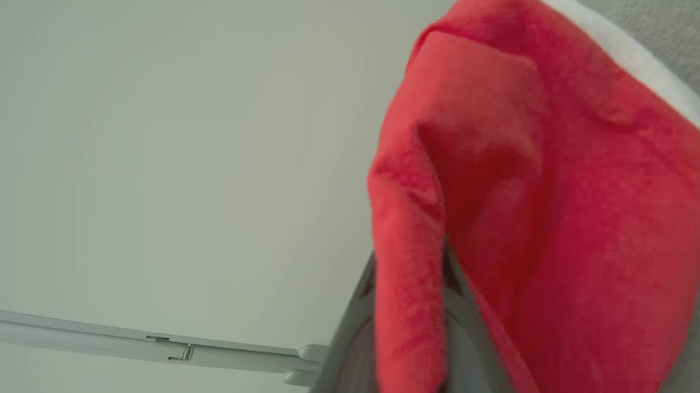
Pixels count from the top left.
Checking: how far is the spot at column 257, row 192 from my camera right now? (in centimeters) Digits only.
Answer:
52.9
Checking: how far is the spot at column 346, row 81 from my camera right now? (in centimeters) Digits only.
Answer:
45.3
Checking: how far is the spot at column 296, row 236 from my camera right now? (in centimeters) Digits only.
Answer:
58.9
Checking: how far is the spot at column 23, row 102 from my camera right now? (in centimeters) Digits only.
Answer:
41.1
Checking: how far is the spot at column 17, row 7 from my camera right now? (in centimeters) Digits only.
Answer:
36.1
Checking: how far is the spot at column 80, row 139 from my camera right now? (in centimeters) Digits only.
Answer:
44.6
